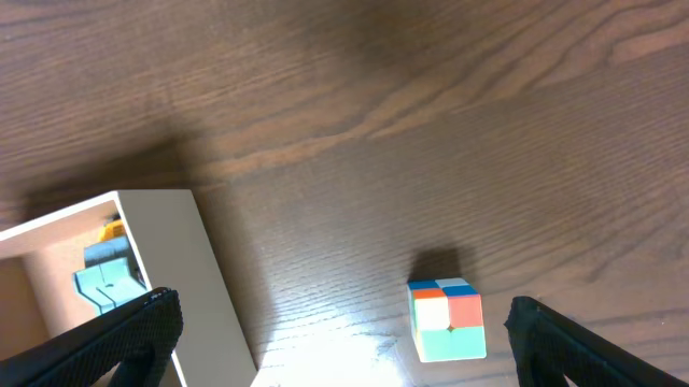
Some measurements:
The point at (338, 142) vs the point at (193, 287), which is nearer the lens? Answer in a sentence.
For the point at (338, 142) versus the point at (193, 287), closer to the camera is the point at (193, 287).
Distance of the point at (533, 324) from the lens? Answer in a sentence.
The image puts the point at (533, 324) at a depth of 8.3 cm.
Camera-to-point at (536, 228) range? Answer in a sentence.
The range from the camera to the point at (536, 228) is 30.9 cm.
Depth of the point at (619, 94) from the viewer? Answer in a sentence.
As far as I can tell, the point at (619, 94) is 30.5 cm from the camera.
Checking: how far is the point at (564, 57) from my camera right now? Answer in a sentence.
Seen from the camera, the point at (564, 57) lies at a depth of 30.8 cm.
